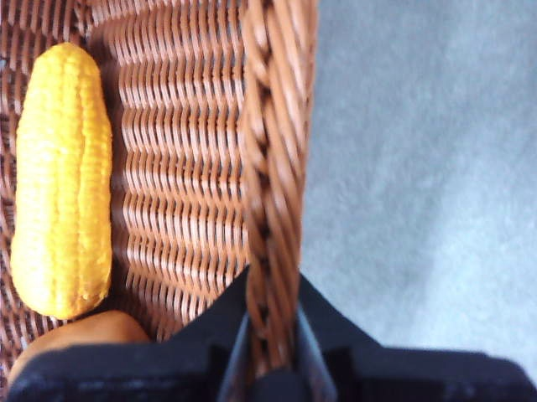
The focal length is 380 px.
> If the photo were mistakenly rotated 180 degrees and then flipped left-to-right, which side of centre would the yellow corn cob be on, right or left?
(A) left
(B) right
A
> Is the left half of the image free of the yellow corn cob?
(A) yes
(B) no
B
